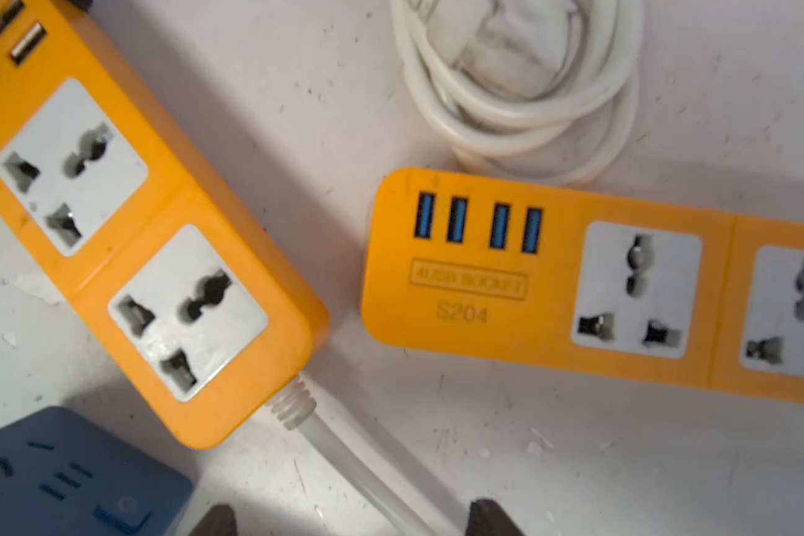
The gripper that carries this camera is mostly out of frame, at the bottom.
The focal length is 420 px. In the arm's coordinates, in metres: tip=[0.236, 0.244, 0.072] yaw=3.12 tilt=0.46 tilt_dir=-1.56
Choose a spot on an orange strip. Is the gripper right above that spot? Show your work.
Orange strip: at (123, 196)
Spot straight below the gripper: (355, 454)
Error right in the picture: about -0.067 m
Error up in the picture: about 0.075 m
Picture right, in the arm's axes = (cos(yaw), sin(yaw)) = (cos(3.12), sin(3.12)) = (-1.000, 0.022)
Picture up, in the arm's axes = (-sin(yaw), cos(yaw)) = (-0.022, -1.000)
Move = error right * picture right + error up * picture up = -0.067 * (-1.000, 0.022) + 0.075 * (-0.022, -1.000) = (0.065, -0.076) m
Target = tip + move = (0.236, 0.244) + (0.065, -0.076) = (0.301, 0.168) m
Distance to move = sqrt(0.065^2 + (-0.076)^2) = 0.100 m
Lined up (within 0.02 m)? 0.100 >= 0.02, so no
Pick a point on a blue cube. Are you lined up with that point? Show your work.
Blue cube: at (21, 523)
Spot straight below the gripper: (355, 454)
Error right in the picture: about -0.085 m
Error up in the picture: about -0.005 m
Picture right, in the arm's axes = (cos(yaw), sin(yaw)) = (cos(3.12), sin(3.12)) = (-1.000, 0.022)
Picture up, in the arm's axes = (-sin(yaw), cos(yaw)) = (-0.022, -1.000)
Move = error right * picture right + error up * picture up = -0.085 * (-1.000, 0.022) + (-0.005) * (-0.022, -1.000) = (0.085, 0.003) m
Target = tip + move = (0.236, 0.244) + (0.085, 0.003) = (0.321, 0.247) m
Distance to move = sqrt(0.085^2 + 0.003^2) = 0.085 m
Lined up (within 0.02 m)? 0.085 >= 0.02, so no
